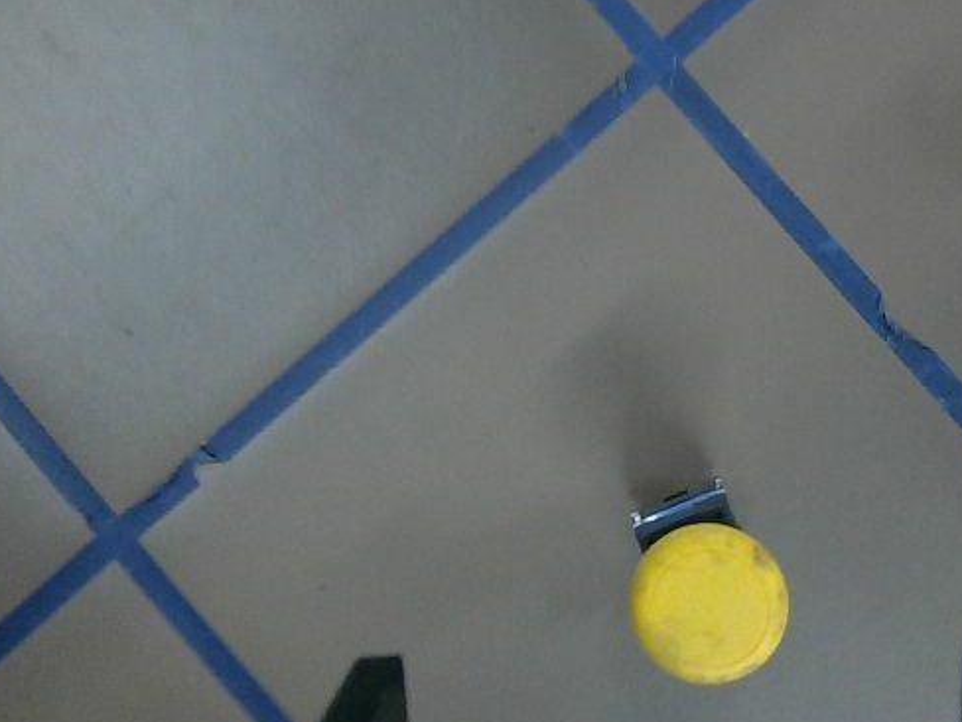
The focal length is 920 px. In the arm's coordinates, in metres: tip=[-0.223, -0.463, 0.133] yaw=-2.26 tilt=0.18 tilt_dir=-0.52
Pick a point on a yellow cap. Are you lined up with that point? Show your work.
Yellow cap: at (710, 586)
Where the gripper would land: (669, 594)
Offset right in the picture ≈ 0.010 m
Offset up in the picture ≈ 0.002 m
Picture right, in the arm's axes = (cos(yaw), sin(yaw)) = (cos(-2.26), sin(-2.26)) = (-0.636, -0.772)
Picture up, in the arm's axes = (-sin(yaw), cos(yaw)) = (0.772, -0.636)
Move = offset right × picture right + offset up × picture up = 0.010 × (-0.636, -0.772) + 0.002 × (0.772, -0.636) = (-0.005, -0.009) m
Goal = tip + move = (-0.223, -0.463) + (-0.005, -0.009) = (-0.228, -0.472) m
Distance to move = √((-0.005)² + (-0.009)²) = 0.010 m
Lined up (within 0.02 m)? 0.010 < 0.02, so yes
